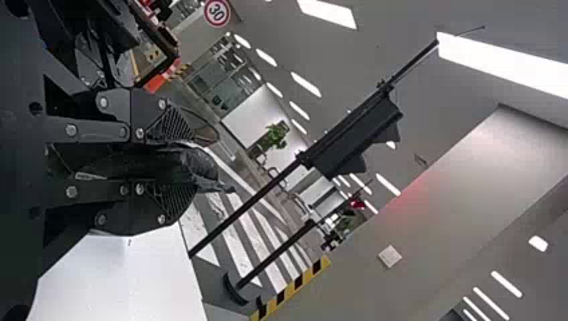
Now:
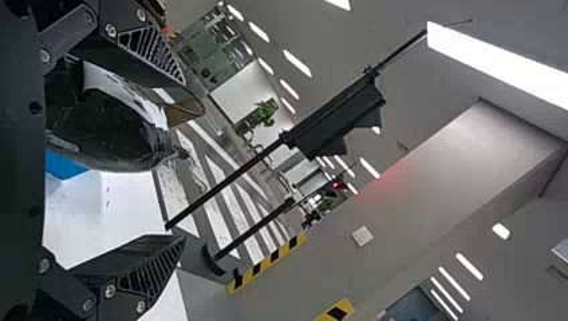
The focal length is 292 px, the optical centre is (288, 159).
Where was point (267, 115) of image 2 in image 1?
[278, 137]
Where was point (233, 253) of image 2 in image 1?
[255, 281]
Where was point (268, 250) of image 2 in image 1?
[290, 276]
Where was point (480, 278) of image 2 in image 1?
[518, 296]
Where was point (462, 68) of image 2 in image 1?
[478, 76]
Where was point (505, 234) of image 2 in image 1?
[543, 246]
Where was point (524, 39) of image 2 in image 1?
[543, 41]
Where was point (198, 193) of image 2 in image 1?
[216, 220]
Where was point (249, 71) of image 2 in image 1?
[259, 96]
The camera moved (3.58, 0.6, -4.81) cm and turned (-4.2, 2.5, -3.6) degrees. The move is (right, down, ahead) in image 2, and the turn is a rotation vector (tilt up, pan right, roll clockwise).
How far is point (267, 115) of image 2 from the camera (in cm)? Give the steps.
Match in image 1: (278, 137)
Lens distortion: small
Without the rotation = (278, 137) rotated by (4.2, -2.5, 3.6) degrees = (267, 114)
Disparity in y = 114 - 115 = -1 px, too small to triangulate
Depth ~ 863.3 cm
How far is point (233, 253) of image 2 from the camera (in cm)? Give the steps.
Match in image 1: (255, 281)
Lens distortion: small
Without the rotation = (255, 281) rotated by (4.2, -2.5, 3.6) degrees = (236, 255)
Disparity in x = 236 - 233 = 3 px, too small to triangulate
Depth ~ 313.3 cm
